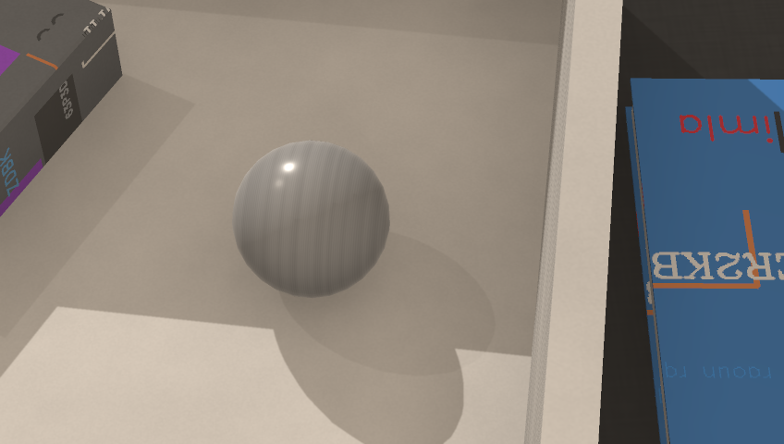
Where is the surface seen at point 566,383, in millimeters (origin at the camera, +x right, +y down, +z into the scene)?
(29, 27, 285)

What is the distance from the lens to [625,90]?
0.488 meters

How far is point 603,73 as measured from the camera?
0.328 m

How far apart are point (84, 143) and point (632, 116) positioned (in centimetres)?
15.3

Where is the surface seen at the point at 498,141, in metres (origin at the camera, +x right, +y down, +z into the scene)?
(0.030, -0.022, 0.472)

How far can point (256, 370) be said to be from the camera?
42.5 cm

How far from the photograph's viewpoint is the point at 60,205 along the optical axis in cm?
45.6

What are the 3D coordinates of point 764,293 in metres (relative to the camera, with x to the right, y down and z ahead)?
(0.094, 0.018, 0.428)

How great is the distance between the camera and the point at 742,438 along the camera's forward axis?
40.2 centimetres

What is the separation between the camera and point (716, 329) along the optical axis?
421mm

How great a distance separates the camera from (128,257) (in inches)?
17.56

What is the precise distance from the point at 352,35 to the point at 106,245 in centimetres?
10.0

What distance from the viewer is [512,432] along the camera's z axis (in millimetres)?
414

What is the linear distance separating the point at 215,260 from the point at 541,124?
100 millimetres

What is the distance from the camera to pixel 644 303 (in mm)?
442

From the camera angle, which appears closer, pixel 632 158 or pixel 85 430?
pixel 85 430

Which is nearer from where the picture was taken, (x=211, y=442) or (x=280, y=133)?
(x=211, y=442)

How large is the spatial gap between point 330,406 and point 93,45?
12.3 cm

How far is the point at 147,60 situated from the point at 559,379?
0.782 ft

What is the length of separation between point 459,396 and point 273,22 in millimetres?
139
